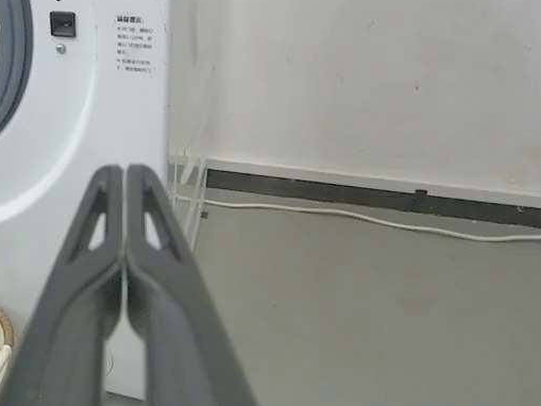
Prompt: depth check: the spot at pixel (502, 331) vs the spot at pixel (139, 152), which is farther
Response: the spot at pixel (502, 331)

Prompt: Can you tell me whether the spot at pixel (511, 297) or the spot at pixel (106, 132) is closer to the camera?
Response: the spot at pixel (106, 132)

Prompt: Range to the spot at pixel (53, 197)? (in inches)
Response: ~18.9 inches

Prompt: The spot at pixel (106, 132) is how far from the spot at pixel (314, 284)? (in inches)
Response: ~21.6 inches

Prompt: Distance, the spot at pixel (53, 197) to the spot at pixel (502, 331)? (in inches)
Response: ~27.3 inches

Prompt: what is distance of the spot at pixel (27, 240) to the camera
(in inches)
Response: ~20.1 inches

Prompt: Find the distance between the spot at pixel (314, 284) and the camera. (in inches)
Response: ~35.9 inches

